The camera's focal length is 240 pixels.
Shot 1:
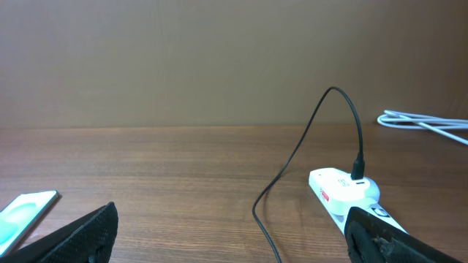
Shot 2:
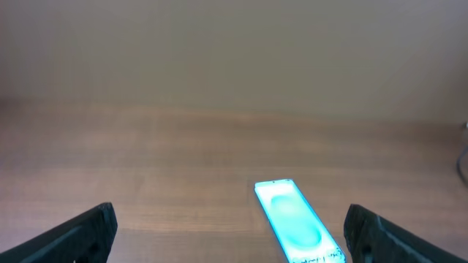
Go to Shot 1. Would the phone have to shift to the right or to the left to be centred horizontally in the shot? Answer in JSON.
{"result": "right"}
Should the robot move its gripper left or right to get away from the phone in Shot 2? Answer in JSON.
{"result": "left"}
